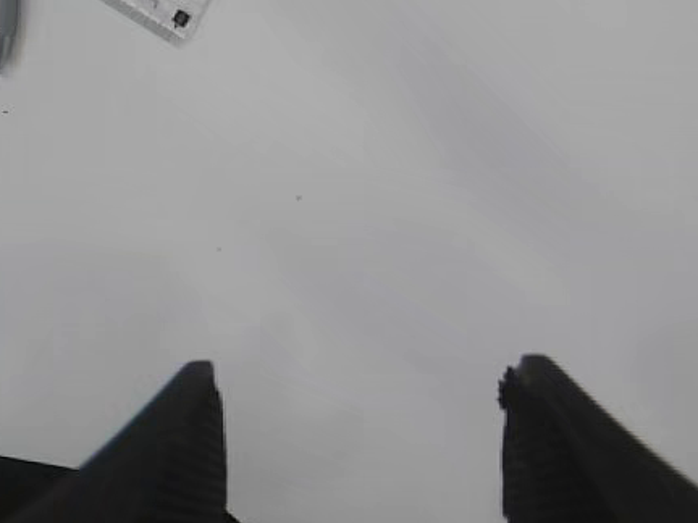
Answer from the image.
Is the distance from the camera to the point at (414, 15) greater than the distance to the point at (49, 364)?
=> Nope.
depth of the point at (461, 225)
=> 298 millimeters.
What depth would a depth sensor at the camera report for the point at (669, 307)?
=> 294 millimeters.
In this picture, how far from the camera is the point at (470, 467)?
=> 315 millimeters.
